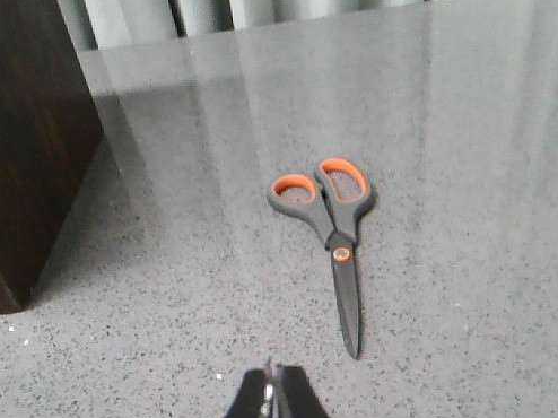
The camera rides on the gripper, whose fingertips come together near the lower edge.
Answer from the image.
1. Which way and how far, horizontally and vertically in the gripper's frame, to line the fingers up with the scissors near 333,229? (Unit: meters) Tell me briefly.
You'd move 0.044 m right and 0.045 m down.
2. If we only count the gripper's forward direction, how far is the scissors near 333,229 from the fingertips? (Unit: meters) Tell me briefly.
It's 0.263 m.
